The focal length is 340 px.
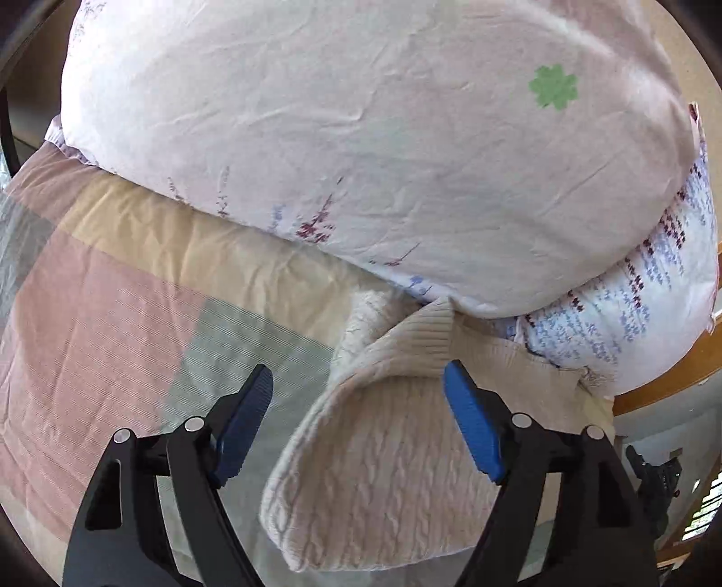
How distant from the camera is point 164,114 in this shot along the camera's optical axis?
0.156 m

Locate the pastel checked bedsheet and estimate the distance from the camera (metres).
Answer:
(99, 325), 0.175 metres

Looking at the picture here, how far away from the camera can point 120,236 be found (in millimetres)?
209

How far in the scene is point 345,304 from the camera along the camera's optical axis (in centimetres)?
27.9

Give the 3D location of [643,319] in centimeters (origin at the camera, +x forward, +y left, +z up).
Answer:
(28.4, -33.1, -1.5)

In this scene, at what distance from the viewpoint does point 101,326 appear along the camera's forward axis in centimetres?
17.7

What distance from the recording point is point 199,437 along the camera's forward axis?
0.231 ft

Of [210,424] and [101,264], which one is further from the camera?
[101,264]

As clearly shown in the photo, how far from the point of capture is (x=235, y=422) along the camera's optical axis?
0.262 feet

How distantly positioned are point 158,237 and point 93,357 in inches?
4.42

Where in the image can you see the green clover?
(554,86)

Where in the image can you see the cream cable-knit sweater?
(374, 456)

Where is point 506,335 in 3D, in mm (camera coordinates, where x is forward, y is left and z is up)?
(350, -160, -33)

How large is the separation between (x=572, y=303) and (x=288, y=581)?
391 millimetres

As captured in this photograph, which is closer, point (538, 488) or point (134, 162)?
point (538, 488)

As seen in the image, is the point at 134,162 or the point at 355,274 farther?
the point at 355,274

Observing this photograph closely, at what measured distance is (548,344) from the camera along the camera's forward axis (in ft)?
1.211

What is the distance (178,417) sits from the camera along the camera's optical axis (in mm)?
181

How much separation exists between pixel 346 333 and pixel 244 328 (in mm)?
80

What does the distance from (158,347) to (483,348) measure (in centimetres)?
29.7
